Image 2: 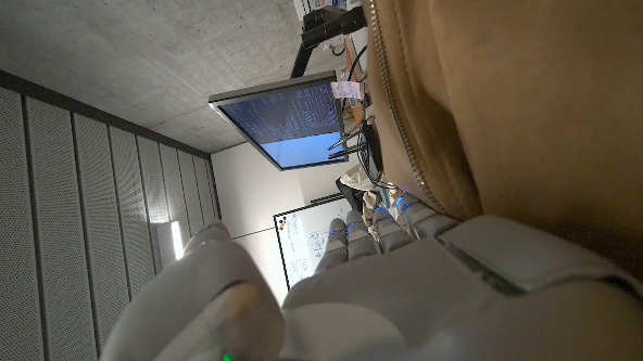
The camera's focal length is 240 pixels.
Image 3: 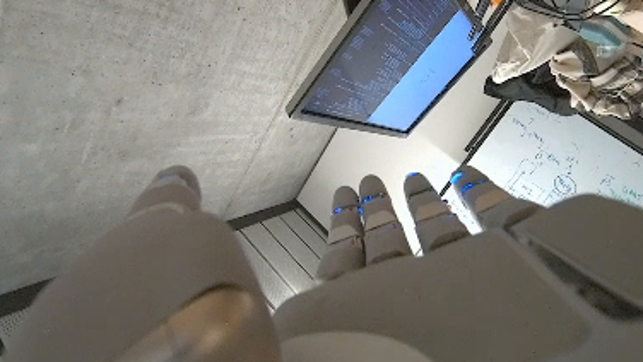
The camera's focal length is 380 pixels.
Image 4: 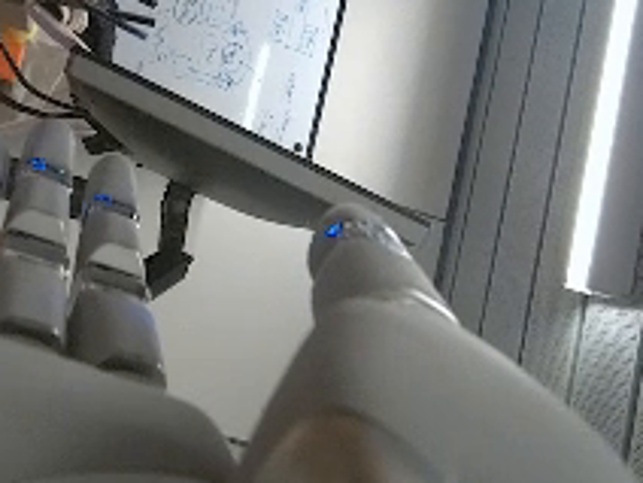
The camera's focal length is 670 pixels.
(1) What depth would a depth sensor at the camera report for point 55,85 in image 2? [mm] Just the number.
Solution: 1269
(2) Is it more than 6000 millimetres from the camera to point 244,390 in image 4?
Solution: No
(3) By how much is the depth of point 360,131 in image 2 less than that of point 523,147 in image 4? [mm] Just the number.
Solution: 1686
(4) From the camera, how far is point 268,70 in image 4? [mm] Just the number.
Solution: 2120
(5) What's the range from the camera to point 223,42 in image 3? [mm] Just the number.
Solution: 1346
